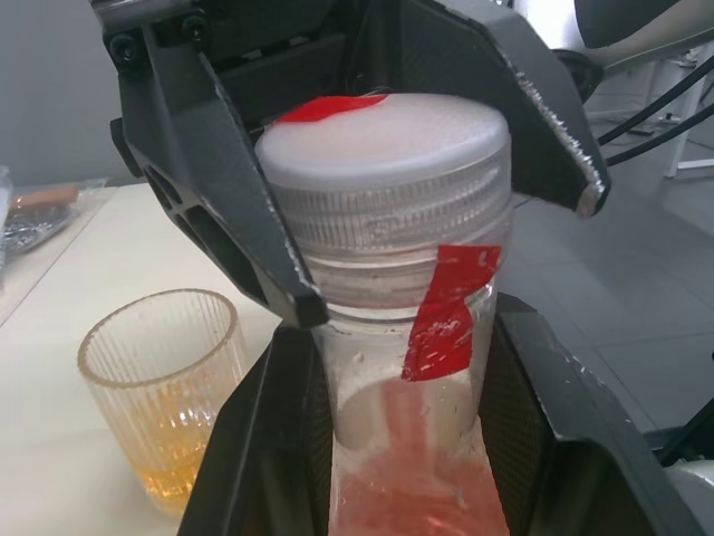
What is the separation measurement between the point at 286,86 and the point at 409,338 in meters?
0.074

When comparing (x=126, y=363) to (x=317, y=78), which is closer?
(x=317, y=78)

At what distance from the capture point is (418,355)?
63 mm

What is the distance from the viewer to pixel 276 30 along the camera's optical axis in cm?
9.6

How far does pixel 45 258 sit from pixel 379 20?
482 mm

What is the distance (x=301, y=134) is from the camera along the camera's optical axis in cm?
6.1

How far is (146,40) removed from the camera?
0.250ft

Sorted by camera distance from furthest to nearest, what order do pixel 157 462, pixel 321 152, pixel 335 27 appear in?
pixel 157 462 > pixel 335 27 > pixel 321 152

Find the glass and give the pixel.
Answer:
(167, 385)

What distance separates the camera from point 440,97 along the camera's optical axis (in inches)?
2.57

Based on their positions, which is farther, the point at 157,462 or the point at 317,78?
the point at 157,462

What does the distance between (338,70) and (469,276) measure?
0.072m

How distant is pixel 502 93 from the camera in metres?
0.064

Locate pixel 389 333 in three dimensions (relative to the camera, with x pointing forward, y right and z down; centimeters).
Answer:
(6.1, 0.4, 0.9)

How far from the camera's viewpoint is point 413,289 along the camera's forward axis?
0.187ft

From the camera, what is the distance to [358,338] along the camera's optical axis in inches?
2.47

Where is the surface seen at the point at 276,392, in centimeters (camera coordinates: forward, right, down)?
(6.0, -1.1, 1.8)

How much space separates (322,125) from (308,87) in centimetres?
5.2
